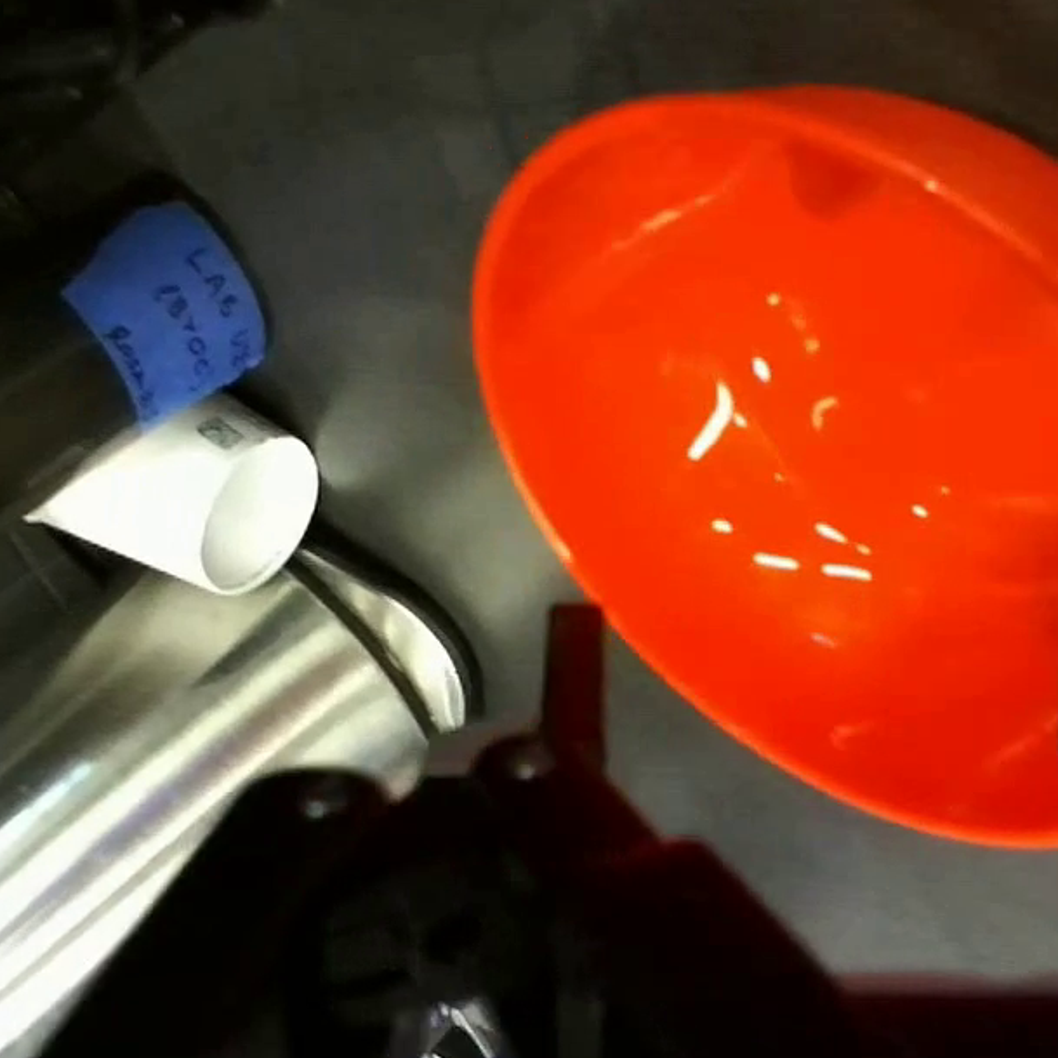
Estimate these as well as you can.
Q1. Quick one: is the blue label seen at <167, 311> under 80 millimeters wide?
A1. Yep.

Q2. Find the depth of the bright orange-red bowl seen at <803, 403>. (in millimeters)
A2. 245 millimeters.

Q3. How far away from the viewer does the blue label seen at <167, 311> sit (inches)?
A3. 13.9 inches.

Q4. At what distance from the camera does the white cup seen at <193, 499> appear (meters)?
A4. 0.394 meters.

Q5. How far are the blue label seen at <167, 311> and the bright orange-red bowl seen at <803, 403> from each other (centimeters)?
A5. 19.6 centimeters.

